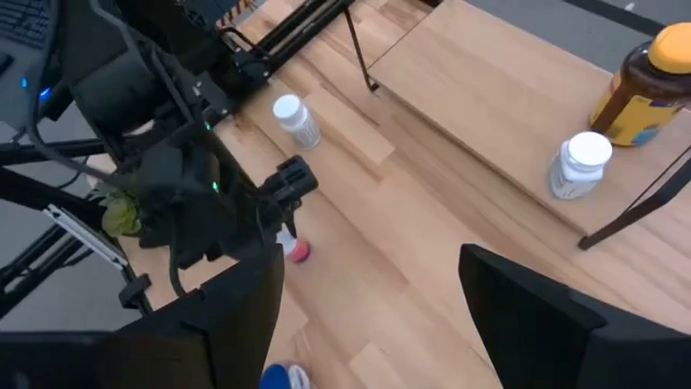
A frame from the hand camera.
The distance from the camera to pixel (x=235, y=111) is 69 cm.
The distance from the camera to pixel (x=666, y=263) is 41 cm.
The distance from the camera to pixel (x=675, y=176) is 28 cm.
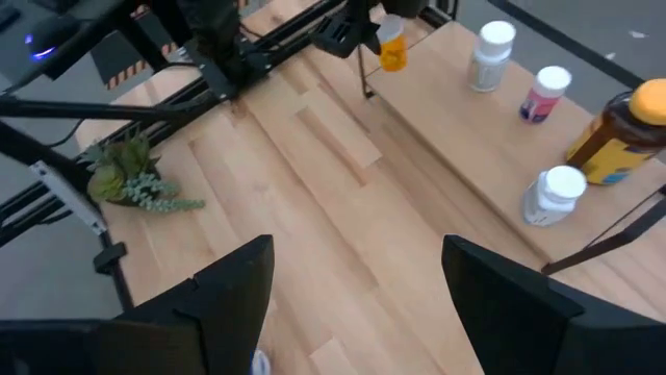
The distance from the camera to pixel (x=266, y=255) is 9 cm.
The distance from the camera to pixel (x=72, y=168) is 59 cm.
The distance from the camera to pixel (x=568, y=128) is 48 cm.
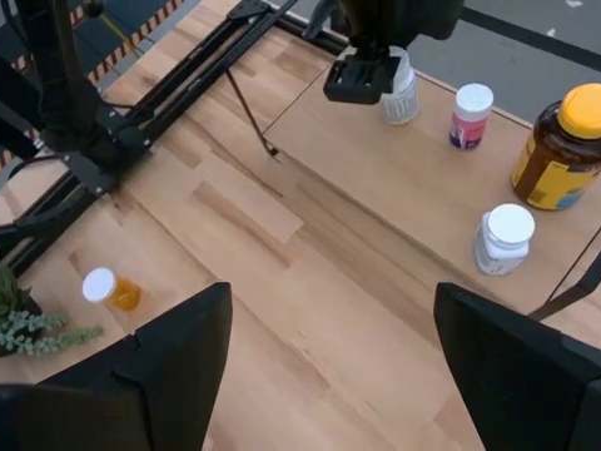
The distance from the camera to pixel (x=143, y=373) is 6 cm.
The distance from the camera to pixel (x=324, y=351) is 49 cm.
The distance from the camera to pixel (x=153, y=155) is 68 cm.
